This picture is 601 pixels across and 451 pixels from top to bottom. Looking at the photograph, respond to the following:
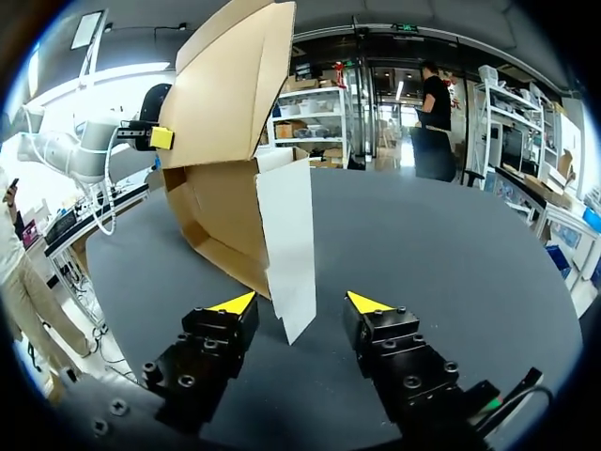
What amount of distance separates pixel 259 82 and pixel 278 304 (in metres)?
0.134

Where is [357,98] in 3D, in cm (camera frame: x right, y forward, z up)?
(75.5, 225.3, 176.6)

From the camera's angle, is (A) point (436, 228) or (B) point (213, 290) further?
(A) point (436, 228)

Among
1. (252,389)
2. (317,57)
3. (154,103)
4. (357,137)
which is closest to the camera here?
(252,389)

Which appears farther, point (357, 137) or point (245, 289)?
point (357, 137)

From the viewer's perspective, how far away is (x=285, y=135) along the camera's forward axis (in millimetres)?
2772

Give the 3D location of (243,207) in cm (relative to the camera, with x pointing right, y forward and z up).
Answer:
(-6.2, 20.1, 2.0)

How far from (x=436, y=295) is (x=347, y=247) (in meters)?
0.129

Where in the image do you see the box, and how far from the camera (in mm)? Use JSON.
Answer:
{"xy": [221, 215], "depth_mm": 239}

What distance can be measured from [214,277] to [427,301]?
0.786 ft

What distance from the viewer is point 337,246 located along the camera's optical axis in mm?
258

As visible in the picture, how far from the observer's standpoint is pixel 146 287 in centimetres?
19.5

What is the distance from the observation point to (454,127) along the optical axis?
206.0 centimetres

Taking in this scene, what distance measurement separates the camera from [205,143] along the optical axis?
13.8 cm

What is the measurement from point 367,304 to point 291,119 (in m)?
3.068

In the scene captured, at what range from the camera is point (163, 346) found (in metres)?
0.127

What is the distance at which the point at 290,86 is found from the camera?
7.531 feet

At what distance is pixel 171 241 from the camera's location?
0.300 m
